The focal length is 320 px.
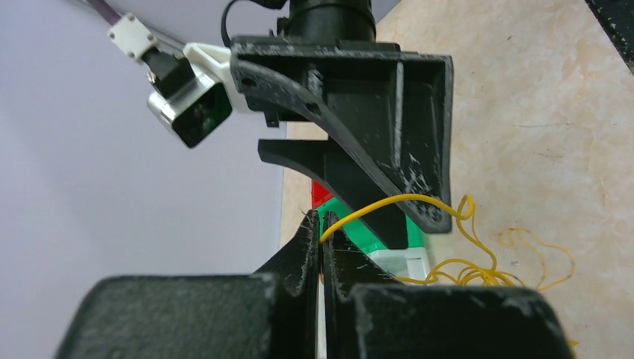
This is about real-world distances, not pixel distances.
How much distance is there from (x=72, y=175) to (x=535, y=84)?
804 millimetres

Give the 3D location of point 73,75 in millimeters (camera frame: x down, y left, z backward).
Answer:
(-229, 547, -702)

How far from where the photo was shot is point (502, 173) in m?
0.41

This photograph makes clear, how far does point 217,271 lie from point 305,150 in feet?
1.95

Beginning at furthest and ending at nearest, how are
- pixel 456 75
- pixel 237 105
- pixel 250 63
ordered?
pixel 456 75
pixel 237 105
pixel 250 63

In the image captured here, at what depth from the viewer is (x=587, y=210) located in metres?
0.33

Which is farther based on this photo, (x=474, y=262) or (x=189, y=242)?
(x=189, y=242)

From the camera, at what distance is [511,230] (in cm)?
38.3

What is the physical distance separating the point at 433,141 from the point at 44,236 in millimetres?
698

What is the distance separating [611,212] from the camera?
314mm

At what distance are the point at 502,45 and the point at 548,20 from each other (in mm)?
59

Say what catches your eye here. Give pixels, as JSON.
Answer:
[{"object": "yellow cable", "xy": [407, 199]}]

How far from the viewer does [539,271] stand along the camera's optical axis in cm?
34.8

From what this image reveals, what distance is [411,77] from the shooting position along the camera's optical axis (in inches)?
6.08

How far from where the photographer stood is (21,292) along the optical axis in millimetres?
520

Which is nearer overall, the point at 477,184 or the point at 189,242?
the point at 477,184

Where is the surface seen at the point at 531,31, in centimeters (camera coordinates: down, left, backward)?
(-20.3, -28.7, -43.6)

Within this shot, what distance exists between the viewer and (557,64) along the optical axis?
39.6 cm
